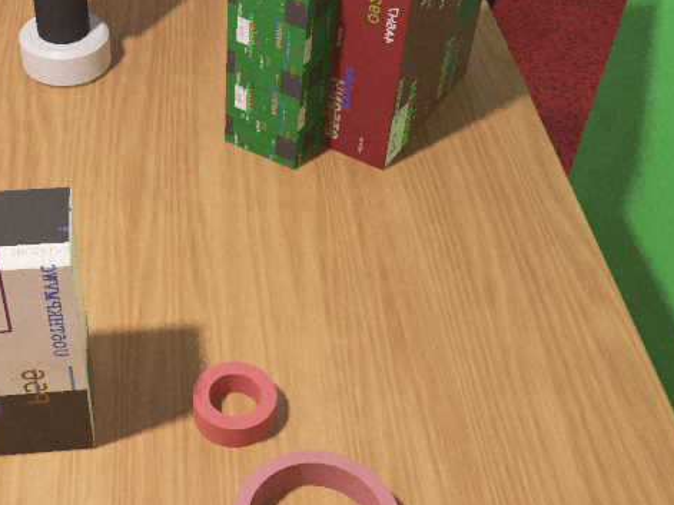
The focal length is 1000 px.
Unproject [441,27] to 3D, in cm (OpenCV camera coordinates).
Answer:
(8.0, -17.4, 78.6)

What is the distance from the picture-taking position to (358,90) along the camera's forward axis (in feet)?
2.515

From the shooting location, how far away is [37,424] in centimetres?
56.7

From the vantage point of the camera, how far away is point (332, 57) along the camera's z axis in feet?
2.492

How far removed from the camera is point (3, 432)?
0.567 meters

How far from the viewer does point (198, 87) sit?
33.93 inches

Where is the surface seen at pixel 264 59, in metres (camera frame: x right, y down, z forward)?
(-0.054, -0.143, 0.739)

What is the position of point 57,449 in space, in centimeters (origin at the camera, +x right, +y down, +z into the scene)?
(-16.6, 11.8, 58.8)

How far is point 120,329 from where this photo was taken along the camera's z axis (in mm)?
661

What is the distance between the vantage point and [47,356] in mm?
528

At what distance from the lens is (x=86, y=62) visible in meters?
0.834

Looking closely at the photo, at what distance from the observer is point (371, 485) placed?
56.9 centimetres

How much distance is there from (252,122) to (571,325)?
0.283 m
